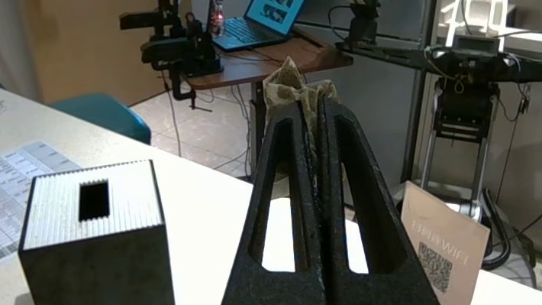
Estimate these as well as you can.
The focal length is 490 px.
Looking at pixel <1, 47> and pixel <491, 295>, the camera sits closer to pixel <491, 295>.
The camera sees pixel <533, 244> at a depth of 1.5 meters.
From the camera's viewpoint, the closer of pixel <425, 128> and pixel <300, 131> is pixel <300, 131>.
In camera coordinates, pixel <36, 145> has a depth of 0.9 meters.
